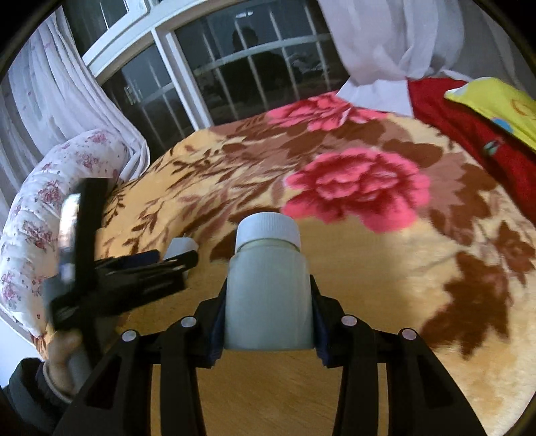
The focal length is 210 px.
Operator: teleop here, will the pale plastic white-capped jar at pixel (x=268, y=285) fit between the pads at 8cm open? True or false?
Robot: True.
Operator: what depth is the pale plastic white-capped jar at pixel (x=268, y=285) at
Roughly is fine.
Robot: Approximately 9cm.
